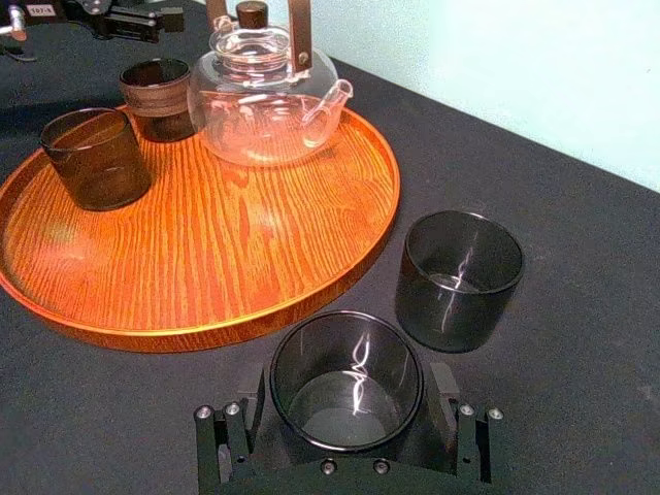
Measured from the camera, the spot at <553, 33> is 35.8 cm away.
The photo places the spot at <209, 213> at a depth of 32.8 cm.
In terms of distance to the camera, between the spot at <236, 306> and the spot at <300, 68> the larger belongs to the spot at <300, 68>.
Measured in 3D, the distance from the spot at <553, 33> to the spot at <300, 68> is 23.1 cm.
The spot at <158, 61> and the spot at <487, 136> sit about 34.3 cm from each other.
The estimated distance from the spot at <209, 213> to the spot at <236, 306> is 10.1 cm.
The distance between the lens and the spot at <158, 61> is 40.7 cm.
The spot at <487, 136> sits 41.6 cm from the camera.
